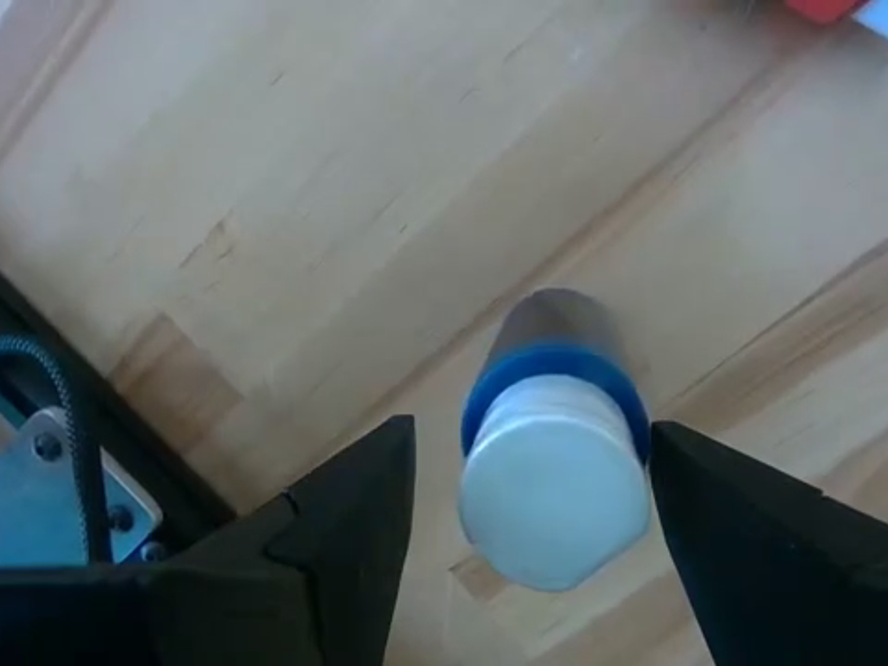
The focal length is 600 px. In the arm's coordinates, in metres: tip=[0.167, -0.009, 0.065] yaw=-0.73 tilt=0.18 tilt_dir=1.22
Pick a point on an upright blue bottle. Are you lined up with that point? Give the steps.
Upright blue bottle: pixel (552, 435)
Spot straight below the gripper: (534, 443)
Offset right in the image ~ 0.002 m
Offset up in the image ~ 0.011 m
Image right, in the arm's axes = (cos(yaw), sin(yaw)) = (cos(-0.73), sin(-0.73)) = (0.745, -0.667)
Image up, in the arm's axes = (-sin(yaw), cos(yaw)) = (0.667, 0.745)
Move = offset right * image right + offset up * image up = 0.002 * (0.745, -0.667) + 0.011 * (0.667, 0.745) = (0.009, 0.007) m
Target = tip + move = (0.167, -0.009) + (0.009, 0.007) = (0.176, -0.002) m
Length of the move = sqrt(0.009**2 + 0.007**2) = 0.011 m
Lined up (within 0.02 m)? 0.011 < 0.02, so yes
